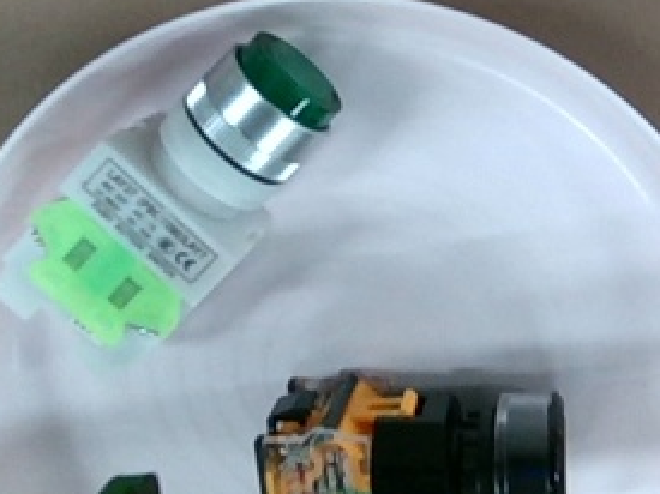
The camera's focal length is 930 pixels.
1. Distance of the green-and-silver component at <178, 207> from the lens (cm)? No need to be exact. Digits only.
19
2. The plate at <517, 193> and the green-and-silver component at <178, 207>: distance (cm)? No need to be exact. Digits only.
7
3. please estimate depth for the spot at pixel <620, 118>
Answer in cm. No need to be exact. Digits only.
18
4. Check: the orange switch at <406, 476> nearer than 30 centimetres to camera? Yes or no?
yes
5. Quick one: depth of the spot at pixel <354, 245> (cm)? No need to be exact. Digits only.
22
